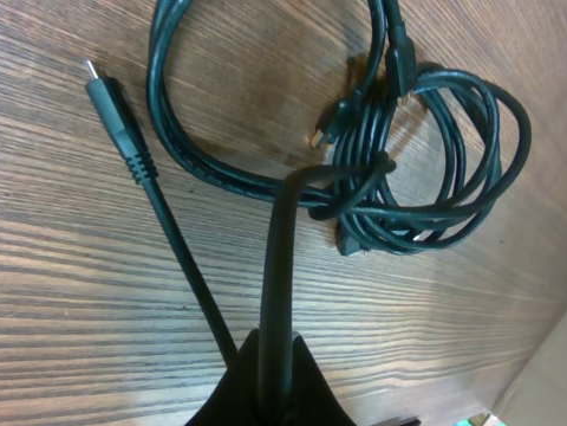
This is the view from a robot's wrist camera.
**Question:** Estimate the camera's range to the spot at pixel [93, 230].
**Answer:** About 0.163 metres

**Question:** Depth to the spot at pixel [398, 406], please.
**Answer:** About 0.482 metres

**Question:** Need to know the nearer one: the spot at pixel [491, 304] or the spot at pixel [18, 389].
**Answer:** The spot at pixel [18, 389]

